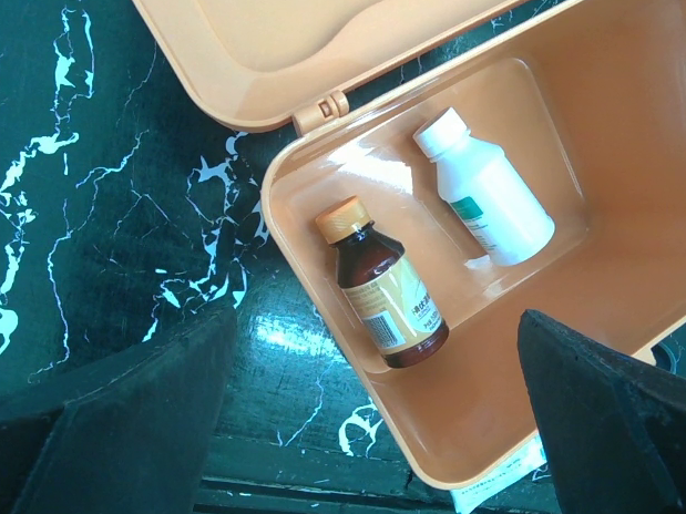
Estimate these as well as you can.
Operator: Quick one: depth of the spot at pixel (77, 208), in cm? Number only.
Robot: 27.0
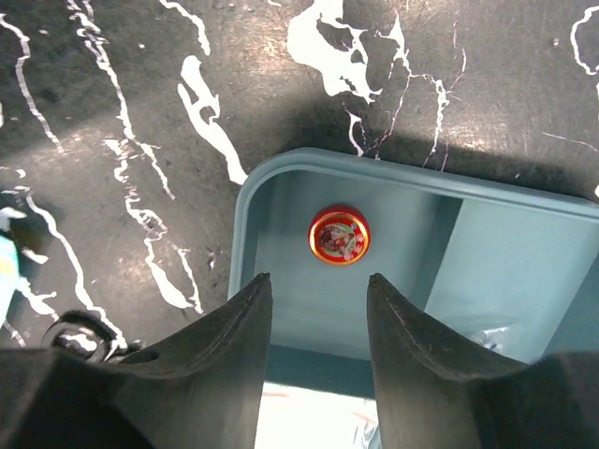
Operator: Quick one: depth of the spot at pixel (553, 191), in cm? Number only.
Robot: 15.8
